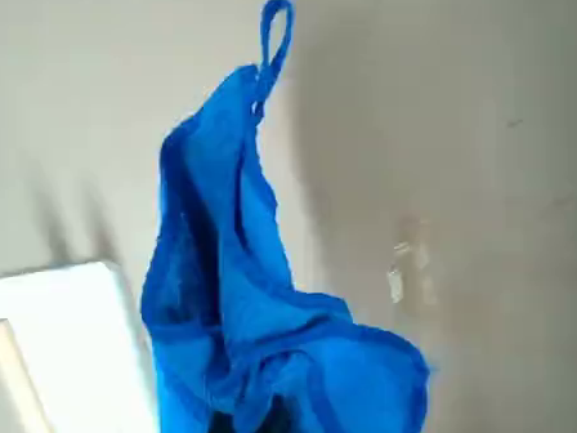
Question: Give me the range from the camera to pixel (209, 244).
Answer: I'd estimate 14.0 centimetres.

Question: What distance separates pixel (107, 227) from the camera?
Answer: I'd estimate 36.0 centimetres.

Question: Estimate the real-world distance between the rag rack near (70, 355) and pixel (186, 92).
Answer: About 21.7 centimetres, straight-line.

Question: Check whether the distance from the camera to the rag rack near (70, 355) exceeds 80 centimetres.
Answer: No.

